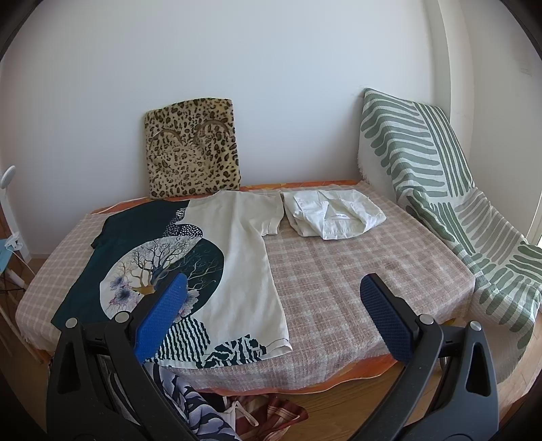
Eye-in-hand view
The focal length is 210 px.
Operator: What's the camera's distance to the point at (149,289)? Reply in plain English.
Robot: Depth: 32.7 centimetres.
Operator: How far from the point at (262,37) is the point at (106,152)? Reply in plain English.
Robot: 81.2 centimetres
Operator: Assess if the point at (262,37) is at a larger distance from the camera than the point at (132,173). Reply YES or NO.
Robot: NO.
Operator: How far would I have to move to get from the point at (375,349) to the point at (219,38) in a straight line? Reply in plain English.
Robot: Around 100.4 centimetres.
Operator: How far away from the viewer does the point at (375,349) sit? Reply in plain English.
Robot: About 24.4 centimetres.
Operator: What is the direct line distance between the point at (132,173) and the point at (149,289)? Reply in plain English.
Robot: About 64.2 centimetres, straight-line.
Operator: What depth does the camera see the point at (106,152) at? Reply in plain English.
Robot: Estimated at 67.7 centimetres.
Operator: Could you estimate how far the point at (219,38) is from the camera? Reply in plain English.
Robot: About 56.8 centimetres.
